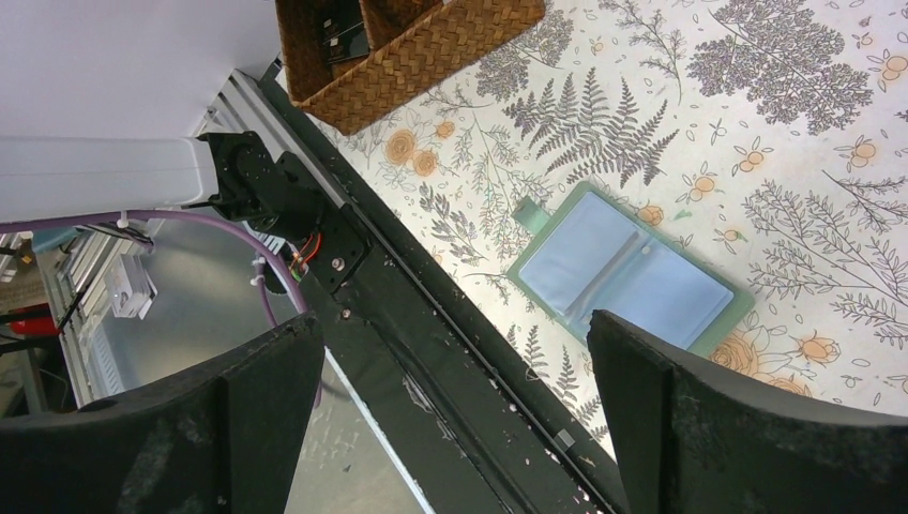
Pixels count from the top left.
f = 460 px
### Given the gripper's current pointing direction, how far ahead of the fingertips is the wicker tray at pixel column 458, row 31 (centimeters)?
35.0

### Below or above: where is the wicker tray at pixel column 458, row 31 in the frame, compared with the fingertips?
above

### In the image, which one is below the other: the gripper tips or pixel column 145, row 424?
pixel column 145, row 424

